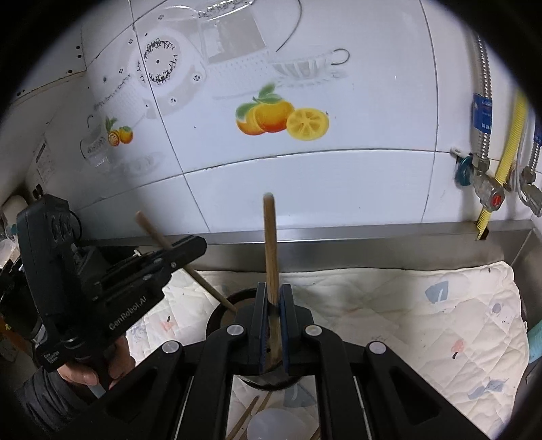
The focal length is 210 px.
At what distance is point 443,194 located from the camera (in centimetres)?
20.7

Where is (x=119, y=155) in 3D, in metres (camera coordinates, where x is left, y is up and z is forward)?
(0.250, 0.127, 0.254)

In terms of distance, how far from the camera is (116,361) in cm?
11.2

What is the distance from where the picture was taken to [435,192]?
0.687 feet

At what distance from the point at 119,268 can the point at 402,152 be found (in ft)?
1.044

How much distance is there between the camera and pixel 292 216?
0.928 ft

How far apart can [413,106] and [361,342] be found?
0.307 meters

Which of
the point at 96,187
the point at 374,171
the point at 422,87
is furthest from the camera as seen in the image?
the point at 96,187

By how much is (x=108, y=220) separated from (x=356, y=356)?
0.523m

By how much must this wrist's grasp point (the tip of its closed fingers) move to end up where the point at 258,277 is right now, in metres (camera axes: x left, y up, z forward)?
(0.023, -0.035, 0.203)

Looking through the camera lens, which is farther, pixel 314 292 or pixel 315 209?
pixel 314 292

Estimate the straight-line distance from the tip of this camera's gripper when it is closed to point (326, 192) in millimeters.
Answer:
163

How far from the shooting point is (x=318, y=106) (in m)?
0.181

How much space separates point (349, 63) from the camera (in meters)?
0.142

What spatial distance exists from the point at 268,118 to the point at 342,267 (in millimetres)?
225

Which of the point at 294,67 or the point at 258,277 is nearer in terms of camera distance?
the point at 294,67

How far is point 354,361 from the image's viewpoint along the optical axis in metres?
0.062

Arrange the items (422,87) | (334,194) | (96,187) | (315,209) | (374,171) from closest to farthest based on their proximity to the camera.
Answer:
1. (422,87)
2. (374,171)
3. (334,194)
4. (315,209)
5. (96,187)

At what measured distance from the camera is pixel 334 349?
0.065m

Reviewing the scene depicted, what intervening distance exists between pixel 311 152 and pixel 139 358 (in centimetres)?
44.3

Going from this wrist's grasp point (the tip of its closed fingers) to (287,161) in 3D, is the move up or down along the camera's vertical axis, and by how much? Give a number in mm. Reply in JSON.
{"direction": "up", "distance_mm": 121}

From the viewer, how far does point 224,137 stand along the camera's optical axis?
22.2 cm

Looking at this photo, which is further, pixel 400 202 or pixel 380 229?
pixel 380 229

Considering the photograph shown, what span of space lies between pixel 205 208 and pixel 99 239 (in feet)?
1.367

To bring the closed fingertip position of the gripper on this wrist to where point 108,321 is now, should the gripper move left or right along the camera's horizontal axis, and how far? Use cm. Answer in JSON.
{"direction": "left", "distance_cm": 9.6}

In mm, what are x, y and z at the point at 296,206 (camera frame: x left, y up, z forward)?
(-32, 35, 272)

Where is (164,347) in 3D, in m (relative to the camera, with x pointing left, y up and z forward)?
(0.041, -0.043, 0.062)
